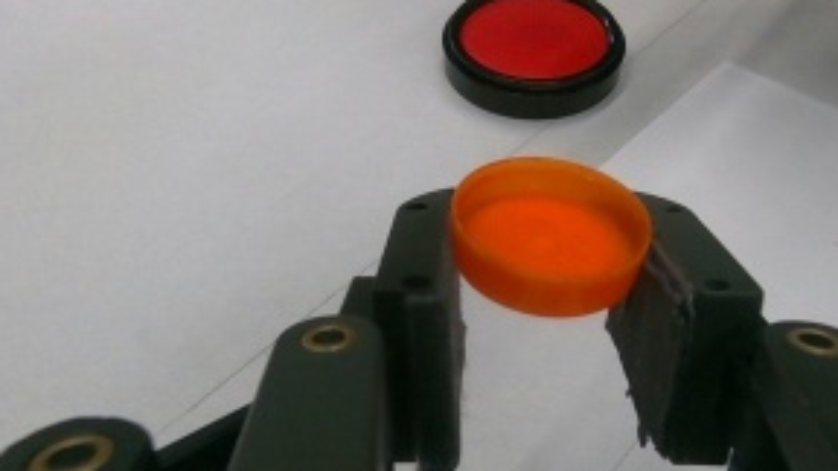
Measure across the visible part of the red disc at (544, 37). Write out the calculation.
Physical span: about 5.5 cm
Endpoints: (461, 37), (606, 37)
Span in the image = 606 - 461 = 145 px
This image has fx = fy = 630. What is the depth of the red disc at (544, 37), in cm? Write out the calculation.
Distance = focal length * physical span / span in the image = 630 * 5.5 / 145 = 23.9 cm
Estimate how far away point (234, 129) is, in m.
0.225
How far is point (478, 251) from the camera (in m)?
0.098
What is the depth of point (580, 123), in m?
0.230
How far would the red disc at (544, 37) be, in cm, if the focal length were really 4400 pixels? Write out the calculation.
Distance = focal length * physical span / span in the image = 4400 * 5.5 / 145 = 166.9 cm
